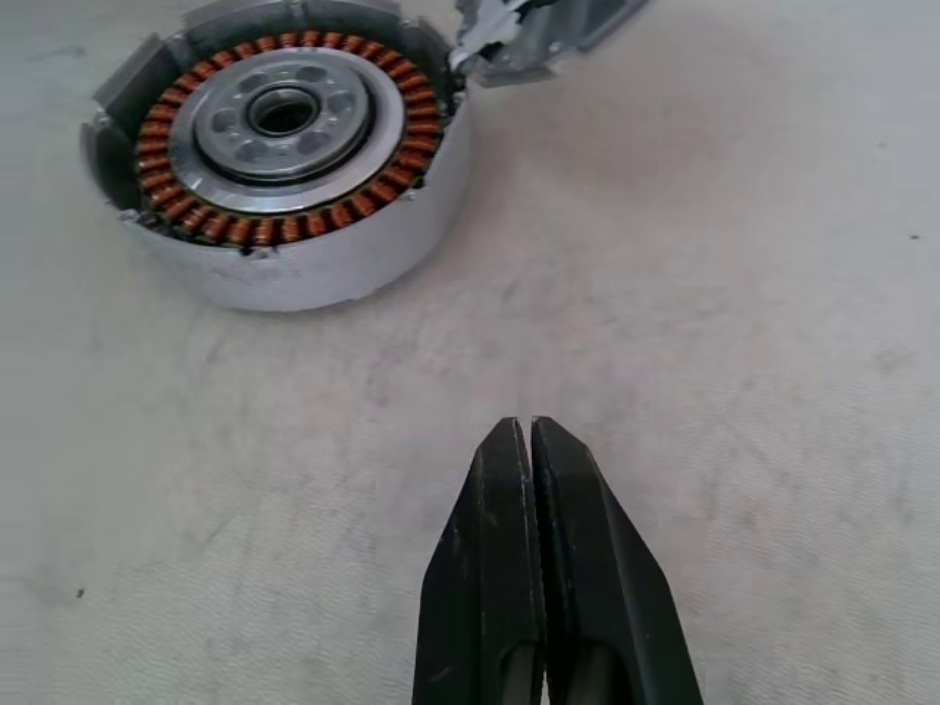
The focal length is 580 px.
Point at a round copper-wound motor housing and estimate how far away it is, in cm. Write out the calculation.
Pixel: (279, 146)
Endpoints: (85, 155), (469, 155)
Apparent size = 469 - 85 = 384 px
Physical size: about 9.2 cm
Distance from the camera = focal length * physical size / apparent size = 580 * 9.2 / 384 = 13.9 cm
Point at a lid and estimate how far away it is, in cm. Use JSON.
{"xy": [510, 40], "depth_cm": 13.0}
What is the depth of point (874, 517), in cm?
12.3
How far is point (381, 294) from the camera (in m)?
0.15
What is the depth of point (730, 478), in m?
0.13
